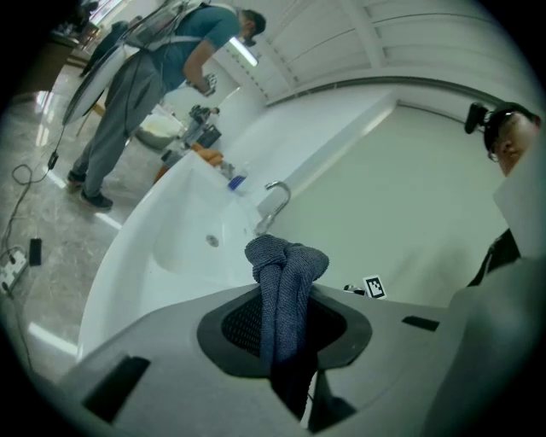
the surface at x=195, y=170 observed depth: 617 mm
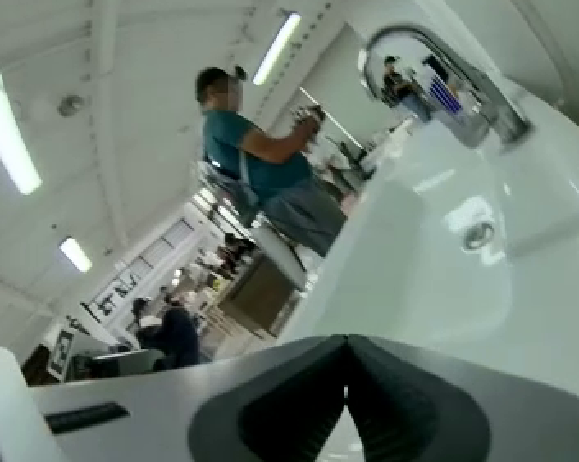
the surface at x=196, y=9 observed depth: 1967 mm
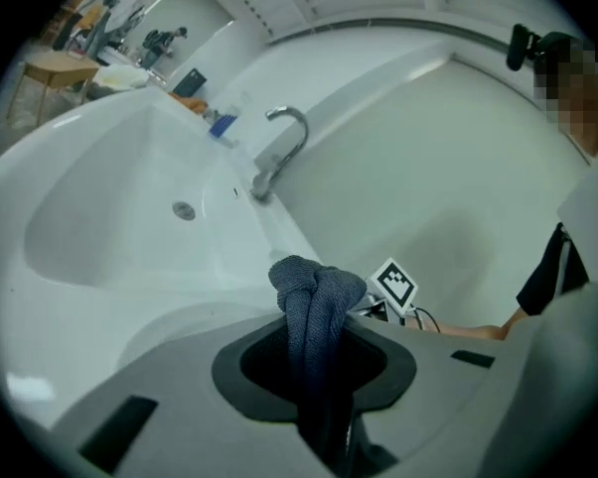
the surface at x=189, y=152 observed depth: 454 mm
